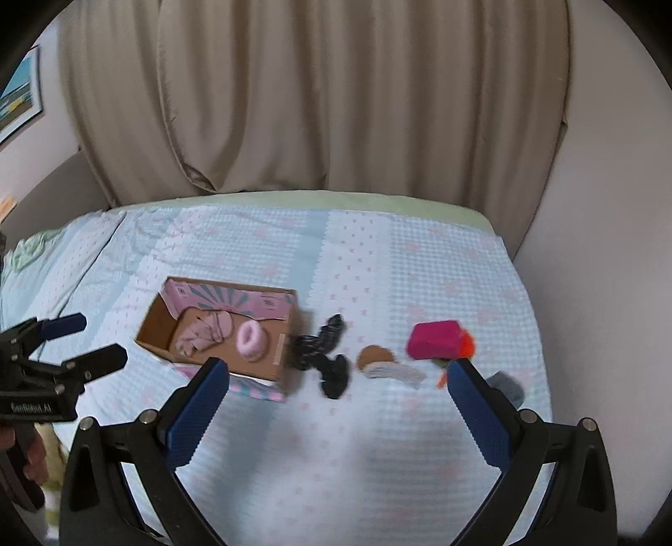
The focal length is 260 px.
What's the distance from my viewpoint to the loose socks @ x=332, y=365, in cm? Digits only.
42.4
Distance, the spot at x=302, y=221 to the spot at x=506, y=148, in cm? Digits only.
68.0
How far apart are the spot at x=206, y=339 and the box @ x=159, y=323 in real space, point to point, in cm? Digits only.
11.8
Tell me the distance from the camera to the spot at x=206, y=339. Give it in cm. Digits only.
47.3
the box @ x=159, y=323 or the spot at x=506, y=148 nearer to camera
box @ x=159, y=323
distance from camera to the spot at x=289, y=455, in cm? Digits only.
35.1
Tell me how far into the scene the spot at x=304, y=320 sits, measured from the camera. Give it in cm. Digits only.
52.4
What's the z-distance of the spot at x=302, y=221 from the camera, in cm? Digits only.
73.4
